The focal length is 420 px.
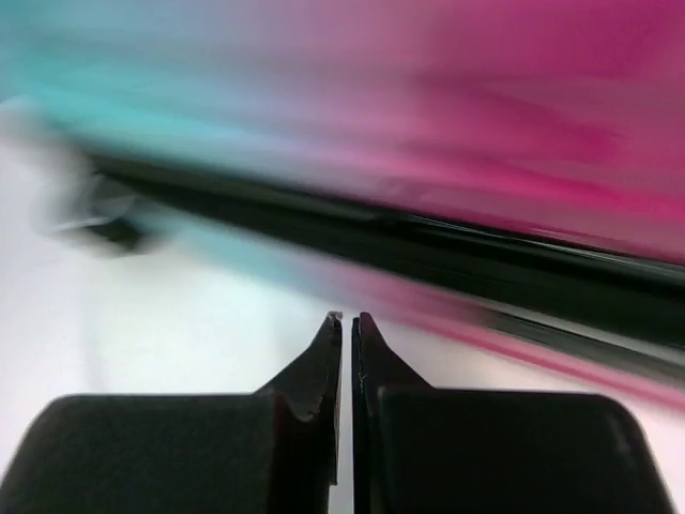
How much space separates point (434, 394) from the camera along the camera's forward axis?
35mm

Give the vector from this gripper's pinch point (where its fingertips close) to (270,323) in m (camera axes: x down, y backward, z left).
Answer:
(0.017, -0.114, 0.046)

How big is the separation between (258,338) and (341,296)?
0.190ft

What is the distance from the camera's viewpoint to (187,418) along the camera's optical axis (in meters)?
0.033

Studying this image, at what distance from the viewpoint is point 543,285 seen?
0.174 meters

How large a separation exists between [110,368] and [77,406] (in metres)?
0.282

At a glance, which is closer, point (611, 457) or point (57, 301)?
point (611, 457)

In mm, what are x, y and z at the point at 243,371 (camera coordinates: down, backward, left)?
(67, -253, 63)

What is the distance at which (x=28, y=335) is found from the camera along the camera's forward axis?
0.305 meters

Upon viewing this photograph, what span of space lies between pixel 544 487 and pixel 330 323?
0.112m

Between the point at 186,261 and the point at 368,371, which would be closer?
the point at 368,371

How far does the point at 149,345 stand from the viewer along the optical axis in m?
0.276

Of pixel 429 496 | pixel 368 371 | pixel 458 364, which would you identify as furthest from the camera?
pixel 458 364

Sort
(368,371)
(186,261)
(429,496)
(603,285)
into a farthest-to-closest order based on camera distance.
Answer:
(186,261), (603,285), (368,371), (429,496)

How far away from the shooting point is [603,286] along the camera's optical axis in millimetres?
164

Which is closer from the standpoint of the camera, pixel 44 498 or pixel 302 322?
pixel 44 498

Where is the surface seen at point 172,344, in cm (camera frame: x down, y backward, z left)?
(5.5, -27.3, 11.4)

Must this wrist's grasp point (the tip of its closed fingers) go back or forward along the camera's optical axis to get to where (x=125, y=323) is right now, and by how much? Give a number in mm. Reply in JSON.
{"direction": "forward", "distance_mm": 140}

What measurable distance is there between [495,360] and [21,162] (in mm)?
460

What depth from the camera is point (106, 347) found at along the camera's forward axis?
0.931 ft

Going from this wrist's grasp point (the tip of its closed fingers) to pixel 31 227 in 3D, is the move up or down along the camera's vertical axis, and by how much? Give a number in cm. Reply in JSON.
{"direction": "up", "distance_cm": 5.1}

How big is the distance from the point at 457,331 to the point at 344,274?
7.7 cm

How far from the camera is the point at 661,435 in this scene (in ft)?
0.619

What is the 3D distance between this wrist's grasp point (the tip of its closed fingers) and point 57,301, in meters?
0.272

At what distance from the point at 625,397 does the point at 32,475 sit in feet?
0.765

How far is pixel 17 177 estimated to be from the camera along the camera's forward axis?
39.6 cm

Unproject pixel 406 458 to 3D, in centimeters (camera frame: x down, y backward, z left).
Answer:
(1.5, -3.1, -0.4)
